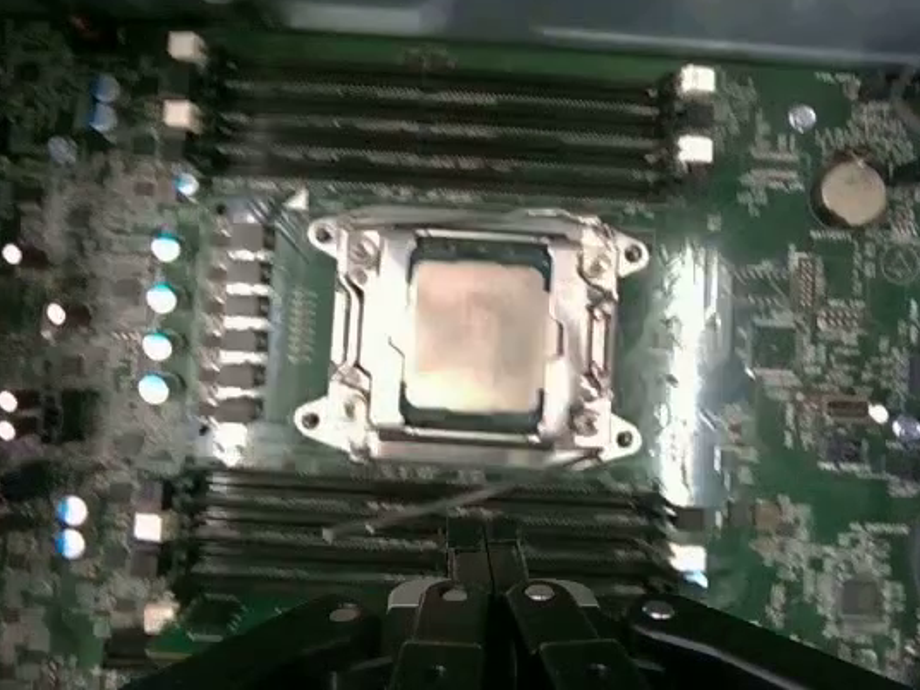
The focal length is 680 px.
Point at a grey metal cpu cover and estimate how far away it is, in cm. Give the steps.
Position in the image: (363, 314)
Edge pixels: (466, 455), (476, 215)
Apparent size = √((476 - 466)² + (455 - 215)²) = 240 px
Actual size ≈ 7.1 cm
Depth = focal length · actual size / apparent size = 680 · 7.1 / 240 = 20.1 cm
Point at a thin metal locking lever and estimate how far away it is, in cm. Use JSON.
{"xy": [448, 505], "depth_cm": 20.0}
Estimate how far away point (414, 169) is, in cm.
20.7
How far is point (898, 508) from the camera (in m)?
0.206
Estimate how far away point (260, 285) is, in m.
0.203
